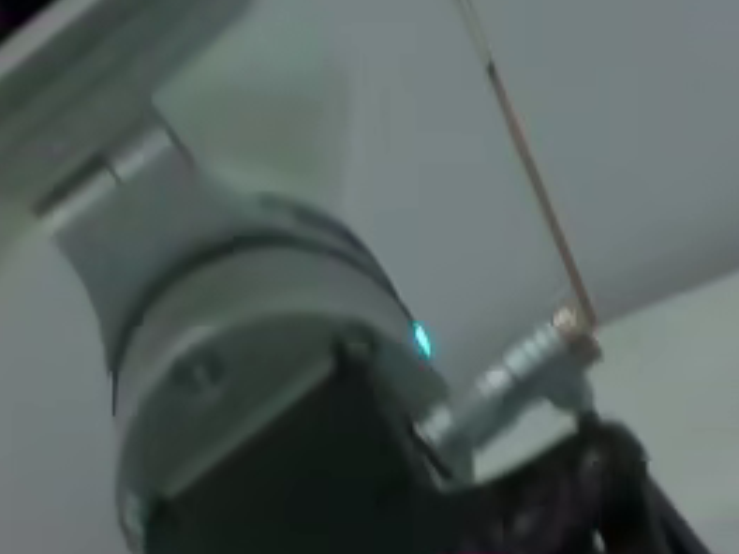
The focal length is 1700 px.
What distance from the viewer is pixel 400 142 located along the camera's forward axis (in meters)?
0.72

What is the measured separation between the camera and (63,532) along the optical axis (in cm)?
78.9

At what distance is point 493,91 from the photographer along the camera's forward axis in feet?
2.36

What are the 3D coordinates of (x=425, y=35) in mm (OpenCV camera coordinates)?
(23, -100, 706)

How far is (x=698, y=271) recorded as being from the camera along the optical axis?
761 mm

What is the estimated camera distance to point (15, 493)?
2.556 ft

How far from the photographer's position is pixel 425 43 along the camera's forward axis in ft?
2.32

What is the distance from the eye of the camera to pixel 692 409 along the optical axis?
26.15 inches

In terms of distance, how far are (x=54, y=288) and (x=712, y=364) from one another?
0.28m

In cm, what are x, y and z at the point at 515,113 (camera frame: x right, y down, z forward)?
(6.2, -6.9, 72.4)

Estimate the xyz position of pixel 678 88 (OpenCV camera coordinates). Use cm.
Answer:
(13.1, -8.0, 72.5)

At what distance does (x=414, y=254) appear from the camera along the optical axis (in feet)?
2.45

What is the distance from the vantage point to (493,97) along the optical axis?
720 millimetres

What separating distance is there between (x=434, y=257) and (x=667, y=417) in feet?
0.45
